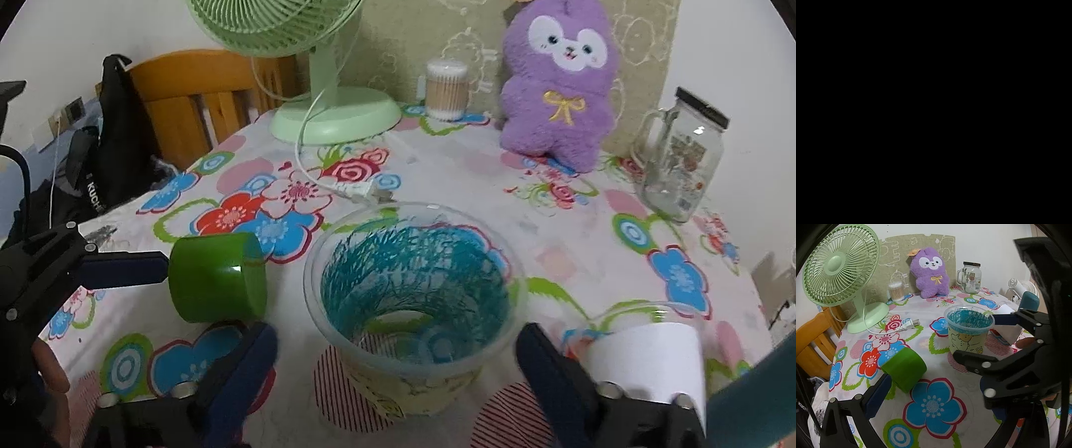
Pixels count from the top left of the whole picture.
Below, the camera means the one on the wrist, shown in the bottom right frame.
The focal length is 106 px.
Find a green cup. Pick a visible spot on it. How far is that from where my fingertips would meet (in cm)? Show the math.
Where the fingertips would meet: at (935, 371), depth ≈ 13.1 cm
Green cup: at (904, 368), depth ≈ 12.6 cm
Forward = object depth - fingertip depth = 12.6 - 13.1 = -0.5 cm
Right of the fingertips ≈ -3.7 cm
Down from the fingertips ≈ -0.4 cm
Straight-line distance = sqrt(forward^2 + right^2 + down^2) = sqrt((-0.5)^2 + (-3.7)^2 + (-0.4)^2) = 3.8 cm
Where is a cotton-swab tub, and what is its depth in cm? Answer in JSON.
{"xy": [896, 291], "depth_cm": 35.1}
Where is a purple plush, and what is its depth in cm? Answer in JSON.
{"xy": [930, 274], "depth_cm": 31.8}
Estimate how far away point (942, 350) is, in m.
0.197
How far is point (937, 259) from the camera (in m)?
0.309
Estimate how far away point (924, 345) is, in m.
0.208
